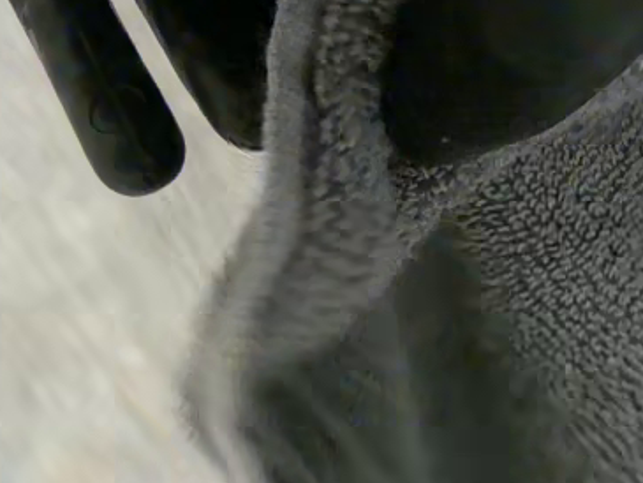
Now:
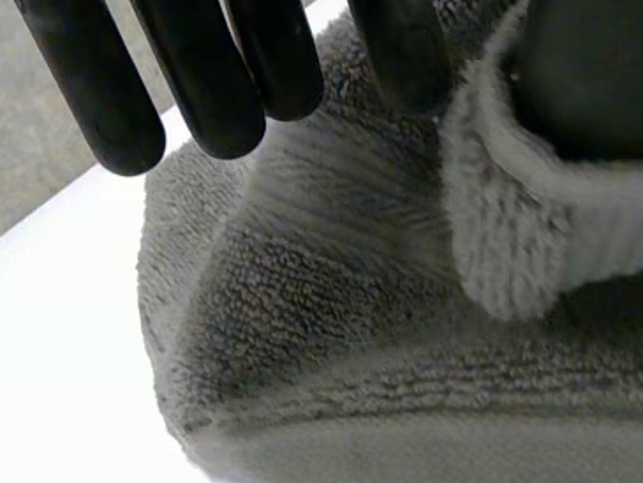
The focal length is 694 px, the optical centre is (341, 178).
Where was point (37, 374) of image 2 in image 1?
out of view
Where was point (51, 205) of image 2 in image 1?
out of view
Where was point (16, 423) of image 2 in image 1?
out of view
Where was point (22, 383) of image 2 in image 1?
out of view
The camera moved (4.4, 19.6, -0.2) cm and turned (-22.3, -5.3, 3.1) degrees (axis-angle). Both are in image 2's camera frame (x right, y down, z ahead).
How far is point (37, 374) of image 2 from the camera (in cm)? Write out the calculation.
Match in image 1: out of view, so can't triangulate
Estimated depth ≈ 36.8 cm
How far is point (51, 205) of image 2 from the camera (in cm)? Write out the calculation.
Match in image 1: out of view, so can't triangulate
Estimated depth ≈ 58.0 cm
